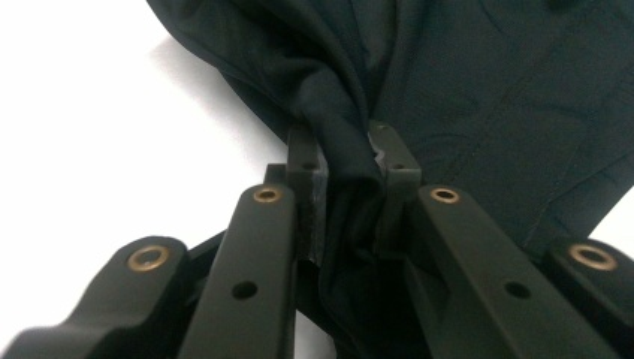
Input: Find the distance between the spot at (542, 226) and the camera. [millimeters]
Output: Maybe 147 millimeters.
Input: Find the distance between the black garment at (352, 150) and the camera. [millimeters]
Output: Maybe 85 millimeters.
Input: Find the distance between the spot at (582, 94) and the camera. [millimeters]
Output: Maybe 162 millimeters.
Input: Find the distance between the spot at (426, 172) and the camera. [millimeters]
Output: Maybe 137 millimeters.
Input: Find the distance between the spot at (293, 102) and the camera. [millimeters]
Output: Maybe 107 millimeters.
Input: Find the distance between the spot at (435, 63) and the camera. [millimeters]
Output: Maybe 150 millimeters.
